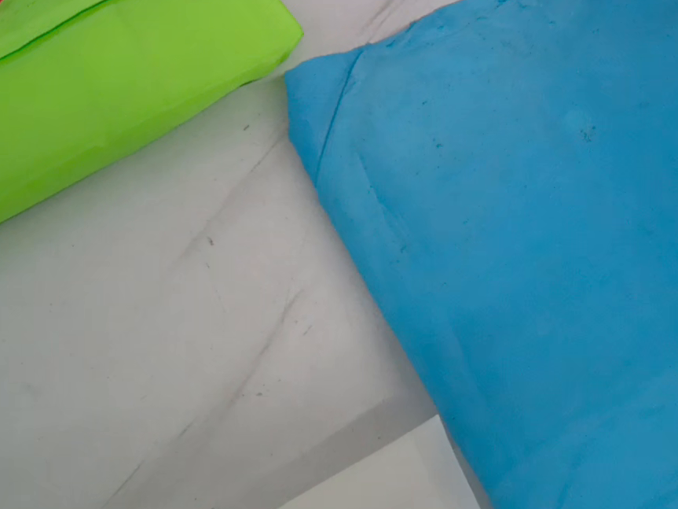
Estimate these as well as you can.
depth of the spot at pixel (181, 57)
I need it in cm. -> 24.3 cm
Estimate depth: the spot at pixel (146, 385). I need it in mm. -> 213 mm
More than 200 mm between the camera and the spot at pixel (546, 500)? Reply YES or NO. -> NO
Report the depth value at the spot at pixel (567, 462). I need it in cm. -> 16.3 cm
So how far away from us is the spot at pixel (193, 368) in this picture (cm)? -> 21.3 cm
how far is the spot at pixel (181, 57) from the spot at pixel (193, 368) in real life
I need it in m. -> 0.120 m
